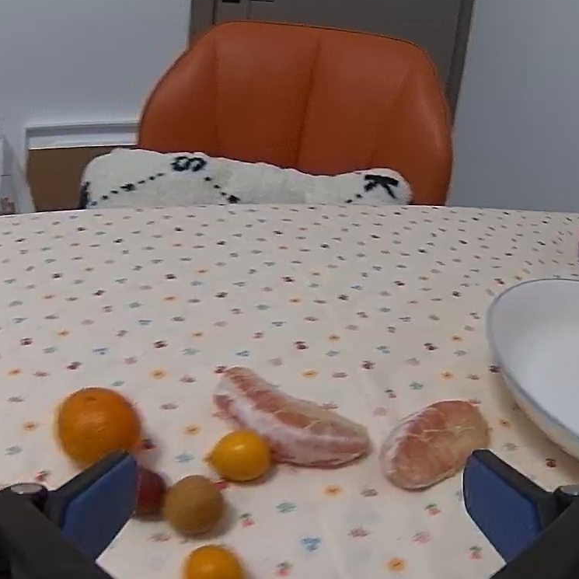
Turn the photo upside down with a half-turn. Is the brown fruit at <194, 505> then to the left or right of the peeled citrus segment at <302, 431>?
Right
If a card slides sideways across the lens and the peeled citrus segment at <302, 431> is still visible after the brown fruit at <194, 505> is hidden, which side did the card come from, left or right?
Left
